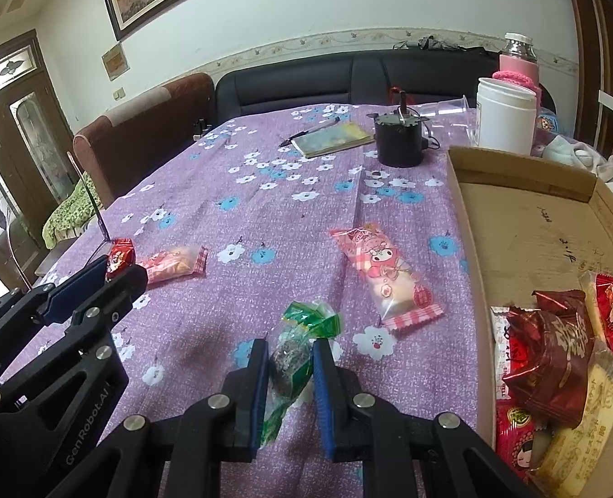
1. The point at [321, 267] vs the point at [244, 484]: how much deeper into the scene is the first (millimeters)?
About 104 mm.
2. Under 400 mm from the camera, the point at [316, 296]? (yes/no)
Yes
3. what is distance between the point at [189, 117] and the point at [316, 296]
Give it in millimeters.
Straight line: 1621 mm.
4. Give me the direct distance from the point at [72, 174] to the point at [244, 484]. Give it in millimeters.
roughly 3550 mm
5. Tell me the distance between the point at [321, 267] and the point at [426, 52]. Give it in millimeters.
1418 mm
6. Which is the more faraway one, the point at [426, 52] or the point at [189, 117]?
The more distant is the point at [189, 117].
7. What's the range from the camera to the point at [254, 346] (millimeters)?
111 mm or so.
